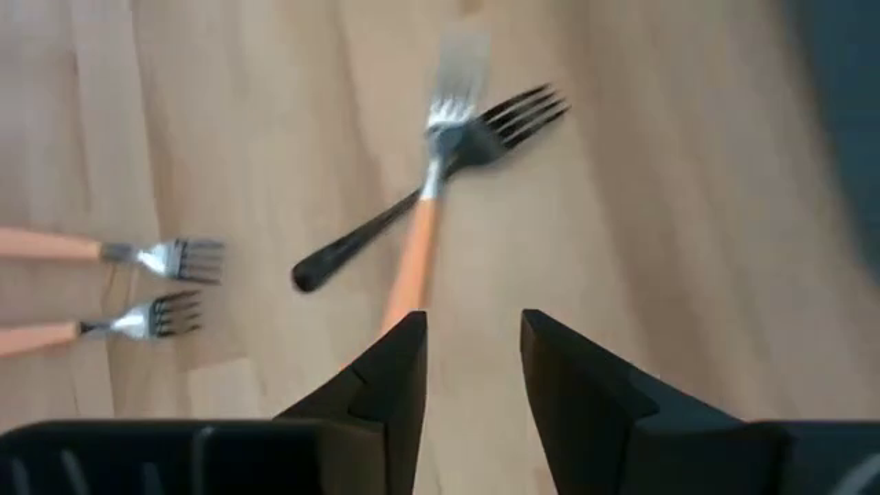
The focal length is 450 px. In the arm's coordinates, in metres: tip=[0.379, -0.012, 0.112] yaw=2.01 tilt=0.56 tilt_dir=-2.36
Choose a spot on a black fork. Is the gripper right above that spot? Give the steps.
Black fork: at (334, 256)
Going straight down, the gripper lands at: (506, 324)
Offset right in the picture ≈ -0.091 m
Offset up in the picture ≈ 0.035 m
Picture right, in the arm's axes = (cos(yaw), sin(yaw)) = (cos(2.01), sin(2.01)) = (-0.425, 0.905)
Picture up, in the arm's axes = (-sin(yaw), cos(yaw)) = (-0.905, -0.425)
Move = offset right × picture right + offset up × picture up = -0.091 × (-0.425, 0.905) + 0.035 × (-0.905, -0.425) = (0.007, -0.097) m
Target = tip + move = (0.379, -0.012) + (0.007, -0.097) = (0.386, -0.109) m
Distance to move = √(0.007² + (-0.097)²) = 0.097 m
Lined up (within 0.02 m)? 0.097 ≥ 0.02, so no
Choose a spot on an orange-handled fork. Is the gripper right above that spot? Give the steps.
Orange-handled fork: at (418, 255)
Going straight down, the gripper lands at: (506, 324)
Offset right in the picture ≈ -0.044 m
Offset up in the picture ≈ 0.035 m
Picture right, in the arm's axes = (cos(yaw), sin(yaw)) = (cos(2.01), sin(2.01)) = (-0.425, 0.905)
Picture up, in the arm's axes = (-sin(yaw), cos(yaw)) = (-0.905, -0.425)
Move = offset right × picture right + offset up × picture up = -0.044 × (-0.425, 0.905) + 0.035 × (-0.905, -0.425) = (-0.013, -0.055) m
Target = tip + move = (0.379, -0.012) + (-0.013, -0.055) = (0.366, -0.067) m
Distance to move = √((-0.013)² + (-0.055)²) = 0.057 m
Lined up (within 0.02 m)? 0.057 ≥ 0.02, so no
